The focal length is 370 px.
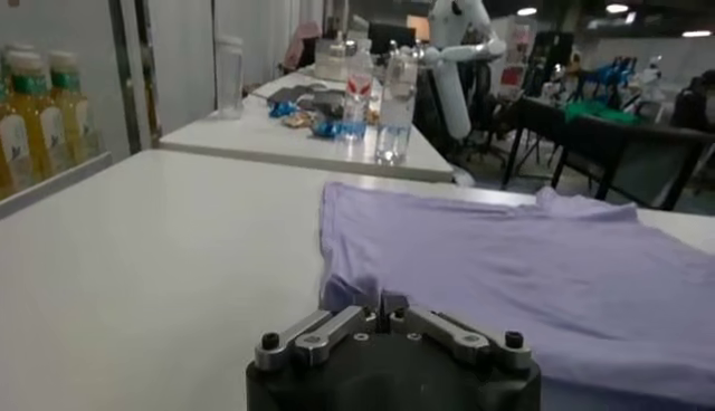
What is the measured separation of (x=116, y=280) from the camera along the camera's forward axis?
0.32m

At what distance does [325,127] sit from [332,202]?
0.44 m

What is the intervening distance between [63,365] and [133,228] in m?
0.19

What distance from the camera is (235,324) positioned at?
0.953 feet

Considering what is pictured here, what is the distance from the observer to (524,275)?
40.0 centimetres

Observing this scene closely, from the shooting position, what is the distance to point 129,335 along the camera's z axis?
0.27 meters

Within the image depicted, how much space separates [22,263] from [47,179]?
0.38 metres

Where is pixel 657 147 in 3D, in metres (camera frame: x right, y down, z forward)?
(1.691, -0.349, 2.071)

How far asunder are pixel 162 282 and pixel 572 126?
2.58 metres

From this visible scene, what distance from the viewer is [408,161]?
0.76 meters

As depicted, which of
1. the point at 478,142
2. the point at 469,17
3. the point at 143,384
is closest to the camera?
the point at 143,384

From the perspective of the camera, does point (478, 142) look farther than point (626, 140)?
Yes

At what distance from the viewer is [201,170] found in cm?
58.0

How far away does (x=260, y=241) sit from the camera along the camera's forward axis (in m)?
0.41

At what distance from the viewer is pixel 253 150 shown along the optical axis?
0.72m

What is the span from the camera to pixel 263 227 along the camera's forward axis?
44.2 cm

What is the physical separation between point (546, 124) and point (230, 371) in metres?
2.87

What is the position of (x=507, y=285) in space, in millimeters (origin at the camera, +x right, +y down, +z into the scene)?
(153, 80, 383)

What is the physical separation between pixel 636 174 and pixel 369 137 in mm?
2107

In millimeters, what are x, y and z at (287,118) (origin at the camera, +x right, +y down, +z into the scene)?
(-196, -240, 977)

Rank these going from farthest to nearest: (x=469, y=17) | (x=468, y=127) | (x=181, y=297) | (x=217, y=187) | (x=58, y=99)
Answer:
(x=468, y=127) → (x=469, y=17) → (x=58, y=99) → (x=217, y=187) → (x=181, y=297)

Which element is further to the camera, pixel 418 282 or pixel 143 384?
pixel 418 282

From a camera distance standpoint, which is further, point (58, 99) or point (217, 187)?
point (58, 99)
